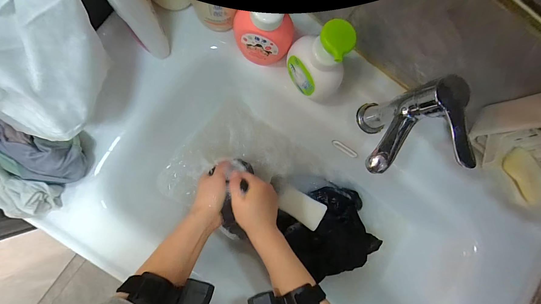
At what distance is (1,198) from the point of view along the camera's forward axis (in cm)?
31.5

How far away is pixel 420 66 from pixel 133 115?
1.457 ft

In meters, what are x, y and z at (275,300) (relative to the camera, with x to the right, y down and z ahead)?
(0.007, 0.200, 0.324)

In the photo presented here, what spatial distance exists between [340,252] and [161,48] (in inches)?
18.99

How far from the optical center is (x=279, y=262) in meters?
0.35

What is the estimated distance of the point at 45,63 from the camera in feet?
0.78

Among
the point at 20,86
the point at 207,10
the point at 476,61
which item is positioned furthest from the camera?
the point at 207,10

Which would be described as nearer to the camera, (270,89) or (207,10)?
(207,10)

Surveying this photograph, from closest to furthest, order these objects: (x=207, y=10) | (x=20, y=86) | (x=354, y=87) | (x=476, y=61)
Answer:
(x=20, y=86) → (x=476, y=61) → (x=207, y=10) → (x=354, y=87)

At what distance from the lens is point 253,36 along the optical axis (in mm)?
343

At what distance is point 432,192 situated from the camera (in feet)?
1.58

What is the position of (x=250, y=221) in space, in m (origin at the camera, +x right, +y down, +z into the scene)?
(-0.030, 0.108, 0.374)

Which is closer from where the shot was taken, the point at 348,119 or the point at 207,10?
the point at 207,10

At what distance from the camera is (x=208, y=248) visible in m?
0.44

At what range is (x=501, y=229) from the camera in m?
0.46

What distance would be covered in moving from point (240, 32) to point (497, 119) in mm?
366

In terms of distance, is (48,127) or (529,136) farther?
(529,136)

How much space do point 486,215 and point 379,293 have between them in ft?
0.84

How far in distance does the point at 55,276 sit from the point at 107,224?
110.6 cm

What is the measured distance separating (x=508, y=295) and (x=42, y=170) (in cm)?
79.9

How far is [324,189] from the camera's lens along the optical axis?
521 mm

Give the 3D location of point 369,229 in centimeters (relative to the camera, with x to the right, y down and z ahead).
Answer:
(22.3, 17.4, 54.5)

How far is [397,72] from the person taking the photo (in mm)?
378
